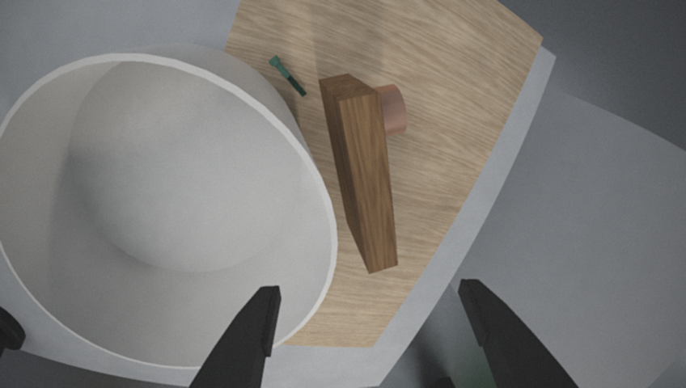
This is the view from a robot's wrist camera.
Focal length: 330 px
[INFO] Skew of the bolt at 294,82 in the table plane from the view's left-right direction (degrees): 53
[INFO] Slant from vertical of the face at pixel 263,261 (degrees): 2
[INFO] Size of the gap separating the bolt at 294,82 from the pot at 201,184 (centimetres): 1.0
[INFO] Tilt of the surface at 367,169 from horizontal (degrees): 0
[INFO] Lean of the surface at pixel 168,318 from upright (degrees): 2
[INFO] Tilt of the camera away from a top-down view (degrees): 33
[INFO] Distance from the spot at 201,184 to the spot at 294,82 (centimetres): 11.1
